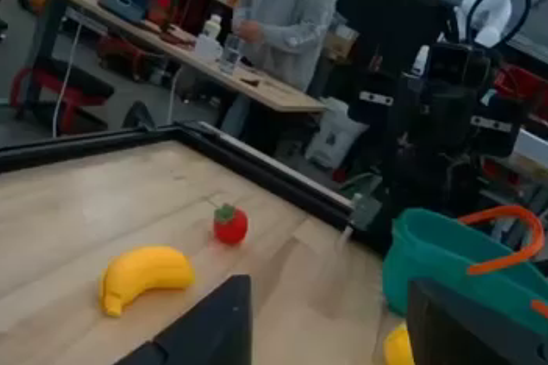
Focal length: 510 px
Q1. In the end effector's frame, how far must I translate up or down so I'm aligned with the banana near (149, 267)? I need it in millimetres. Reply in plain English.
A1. The gripper should go 116 mm down.

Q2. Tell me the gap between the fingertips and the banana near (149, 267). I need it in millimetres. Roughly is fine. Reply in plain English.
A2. Approximately 307 mm.

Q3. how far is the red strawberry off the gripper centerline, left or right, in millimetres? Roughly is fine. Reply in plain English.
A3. Around 74 mm to the left.

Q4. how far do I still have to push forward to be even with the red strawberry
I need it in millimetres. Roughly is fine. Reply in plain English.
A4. 415 mm forward.

